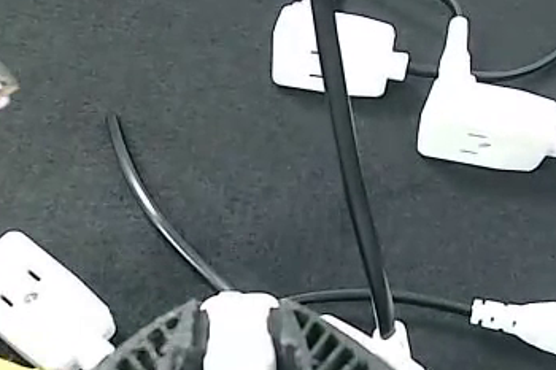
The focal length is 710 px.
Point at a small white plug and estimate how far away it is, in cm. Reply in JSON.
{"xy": [23, 294], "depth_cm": 22.8}
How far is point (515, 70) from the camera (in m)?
0.297
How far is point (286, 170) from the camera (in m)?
0.274
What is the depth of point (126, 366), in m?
0.115
